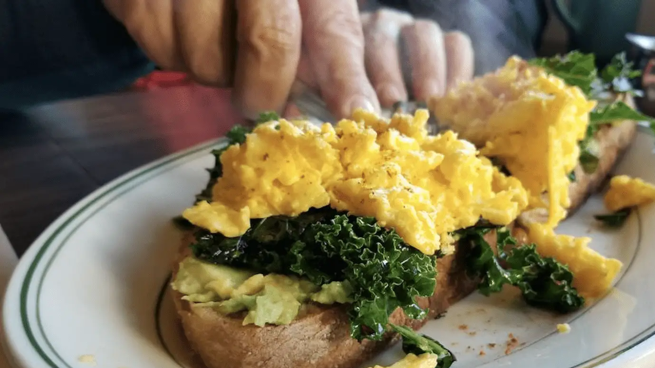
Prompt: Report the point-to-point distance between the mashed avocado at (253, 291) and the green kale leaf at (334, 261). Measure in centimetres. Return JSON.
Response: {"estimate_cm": 2.5}

